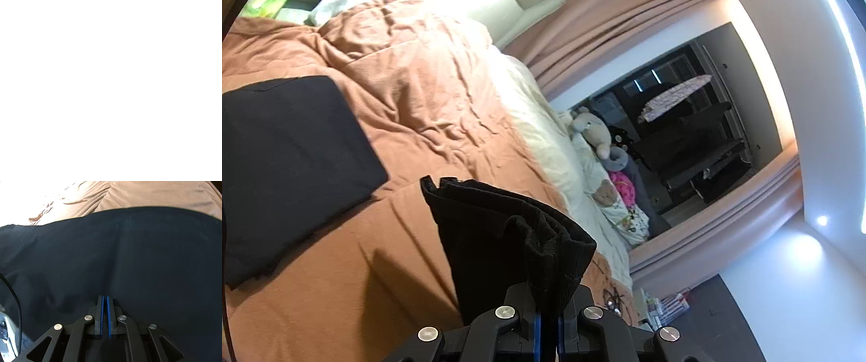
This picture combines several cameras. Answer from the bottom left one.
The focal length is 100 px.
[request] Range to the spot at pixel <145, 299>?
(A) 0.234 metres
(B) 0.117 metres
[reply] B
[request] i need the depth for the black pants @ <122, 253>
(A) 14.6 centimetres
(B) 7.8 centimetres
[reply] A
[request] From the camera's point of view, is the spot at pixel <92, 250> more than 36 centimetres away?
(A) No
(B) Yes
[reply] A
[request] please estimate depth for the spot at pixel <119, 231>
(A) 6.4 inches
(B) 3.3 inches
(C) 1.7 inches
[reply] A
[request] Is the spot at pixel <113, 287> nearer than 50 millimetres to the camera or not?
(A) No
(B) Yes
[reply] A
